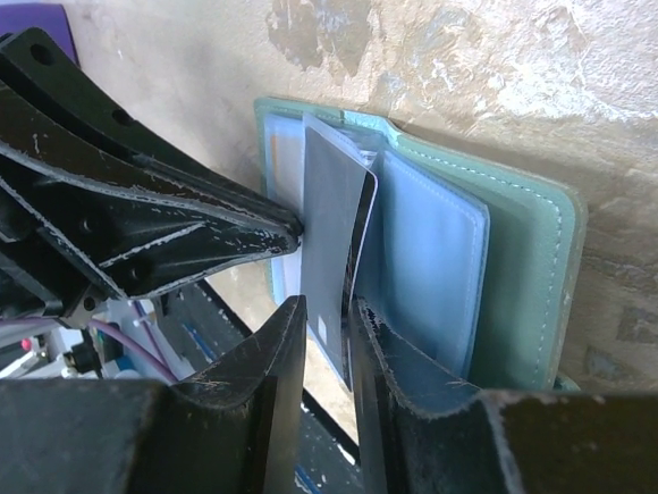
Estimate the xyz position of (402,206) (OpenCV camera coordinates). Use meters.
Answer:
(0.022, -0.012, 0.132)

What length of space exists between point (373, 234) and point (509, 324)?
0.05m

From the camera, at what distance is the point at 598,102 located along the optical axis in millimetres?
95

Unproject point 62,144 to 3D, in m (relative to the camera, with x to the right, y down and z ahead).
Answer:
(-0.089, -0.034, 0.148)

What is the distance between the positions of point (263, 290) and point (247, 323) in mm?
46

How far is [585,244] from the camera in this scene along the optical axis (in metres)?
0.11

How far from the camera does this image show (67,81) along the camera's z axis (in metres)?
0.16

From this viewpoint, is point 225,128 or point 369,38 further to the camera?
point 225,128

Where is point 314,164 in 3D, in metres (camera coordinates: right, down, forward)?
(-0.005, -0.029, 0.160)

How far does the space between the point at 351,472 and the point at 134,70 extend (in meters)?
0.30

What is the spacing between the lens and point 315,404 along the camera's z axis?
0.815 feet

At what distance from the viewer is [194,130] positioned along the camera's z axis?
0.27m

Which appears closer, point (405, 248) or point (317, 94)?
point (405, 248)

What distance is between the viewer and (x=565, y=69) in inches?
3.86

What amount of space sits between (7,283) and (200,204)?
0.10 meters

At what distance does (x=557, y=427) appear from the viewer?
3.1cm

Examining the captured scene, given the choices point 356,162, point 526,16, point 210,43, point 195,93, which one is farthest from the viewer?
point 195,93

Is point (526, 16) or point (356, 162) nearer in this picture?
point (526, 16)

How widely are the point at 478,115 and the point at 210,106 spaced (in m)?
0.17

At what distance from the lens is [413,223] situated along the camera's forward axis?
0.423ft

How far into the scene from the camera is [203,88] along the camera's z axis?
0.24 meters

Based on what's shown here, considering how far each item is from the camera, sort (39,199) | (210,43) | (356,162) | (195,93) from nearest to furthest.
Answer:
(356,162) < (39,199) < (210,43) < (195,93)

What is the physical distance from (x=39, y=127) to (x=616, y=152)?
165 millimetres
